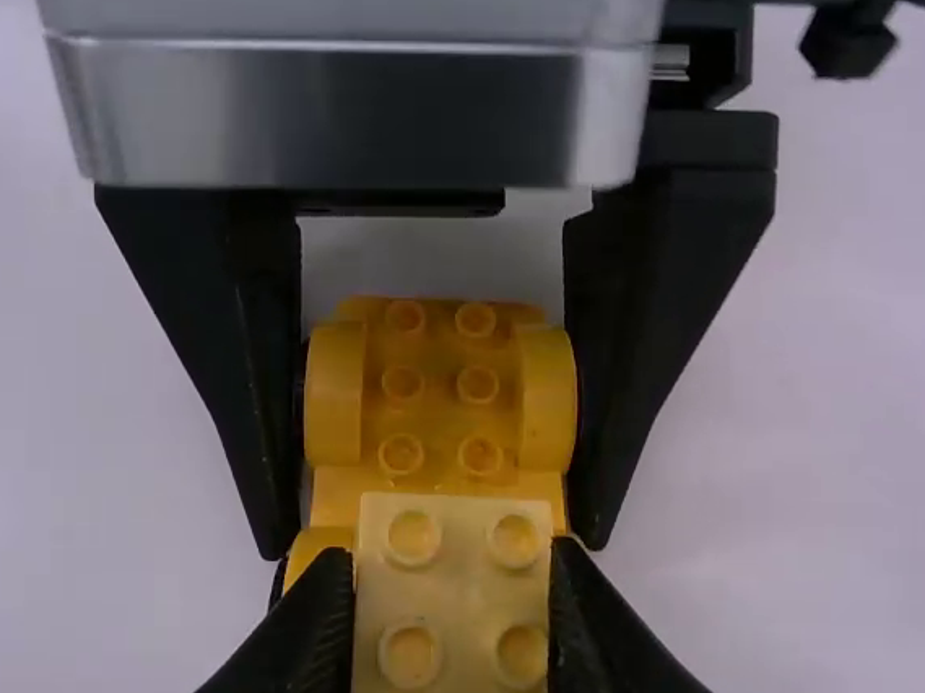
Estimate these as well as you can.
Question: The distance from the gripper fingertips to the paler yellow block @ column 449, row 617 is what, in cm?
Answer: Around 0.6cm to the paler yellow block @ column 449, row 617.

